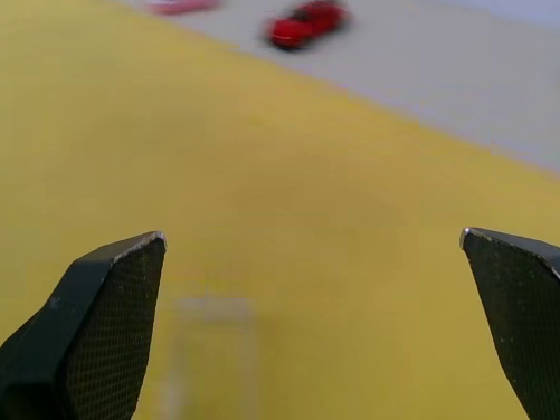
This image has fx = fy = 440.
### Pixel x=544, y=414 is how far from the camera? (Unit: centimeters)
7.3 cm

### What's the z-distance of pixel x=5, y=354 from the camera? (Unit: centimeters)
5.8 cm

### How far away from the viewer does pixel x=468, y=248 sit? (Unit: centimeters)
10.0 cm

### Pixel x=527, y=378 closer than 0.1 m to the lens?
yes

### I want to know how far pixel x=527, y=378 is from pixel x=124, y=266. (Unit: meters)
0.074 m

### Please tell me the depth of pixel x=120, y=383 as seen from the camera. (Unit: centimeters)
7.3 cm

